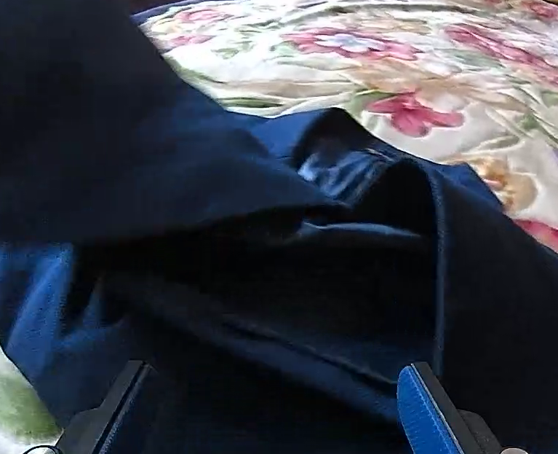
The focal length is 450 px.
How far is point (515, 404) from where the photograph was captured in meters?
0.170

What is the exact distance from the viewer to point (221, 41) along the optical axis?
625 millimetres

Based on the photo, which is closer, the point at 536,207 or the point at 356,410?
the point at 356,410

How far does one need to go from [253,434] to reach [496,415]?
10.5cm

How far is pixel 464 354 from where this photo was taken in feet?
0.564

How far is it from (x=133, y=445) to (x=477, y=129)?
0.444 meters

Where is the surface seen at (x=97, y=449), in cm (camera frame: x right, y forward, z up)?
(-3.5, 7.3, -4.2)

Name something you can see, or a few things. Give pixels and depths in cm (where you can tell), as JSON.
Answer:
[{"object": "dark blue garment", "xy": [245, 267]}, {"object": "flowered blanket", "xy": [498, 86], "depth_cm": 54.4}]

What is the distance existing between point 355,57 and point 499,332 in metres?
0.490

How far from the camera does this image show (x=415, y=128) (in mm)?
418

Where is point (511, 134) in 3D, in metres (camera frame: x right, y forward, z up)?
(0.248, 0.426, 0.102)

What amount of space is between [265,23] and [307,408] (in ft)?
2.318

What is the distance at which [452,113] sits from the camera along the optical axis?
45.5 cm

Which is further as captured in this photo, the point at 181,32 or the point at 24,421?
the point at 181,32

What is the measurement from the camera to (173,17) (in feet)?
2.535

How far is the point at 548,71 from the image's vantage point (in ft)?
2.200

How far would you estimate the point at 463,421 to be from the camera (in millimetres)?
83

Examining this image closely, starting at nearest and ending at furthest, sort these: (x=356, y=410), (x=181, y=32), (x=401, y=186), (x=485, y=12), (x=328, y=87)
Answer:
1. (x=356, y=410)
2. (x=401, y=186)
3. (x=328, y=87)
4. (x=181, y=32)
5. (x=485, y=12)
